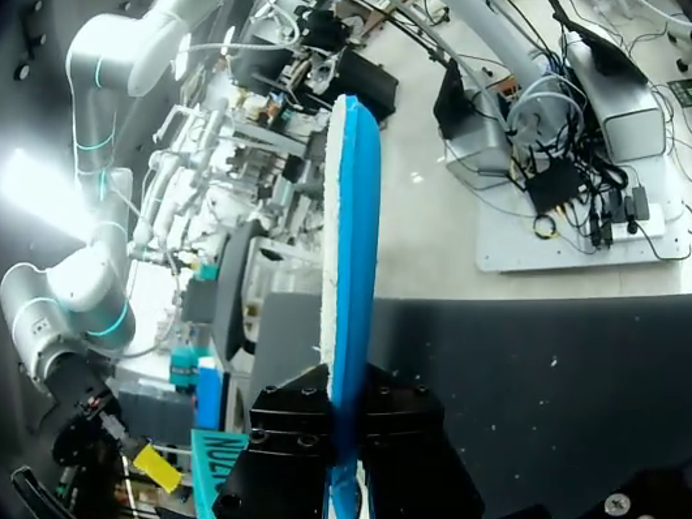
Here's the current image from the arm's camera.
Query: does the spot at (140, 420) exceed 70 cm in distance from the camera
Result: yes
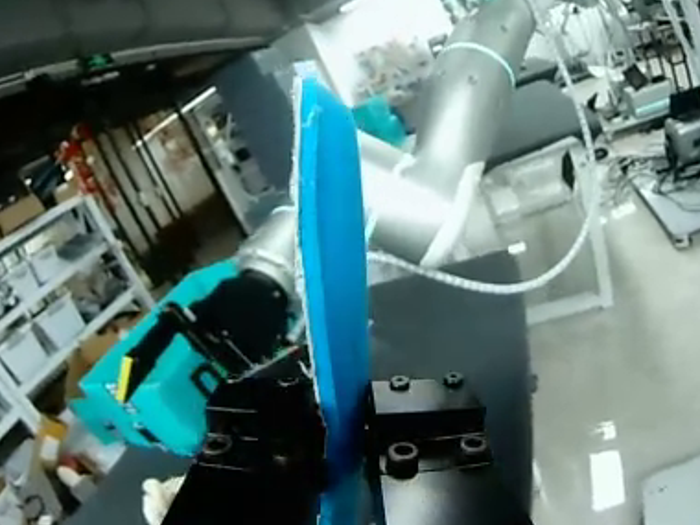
Query: does the spot at (70, 30) exceed 500 cm in distance from the camera
Result: no
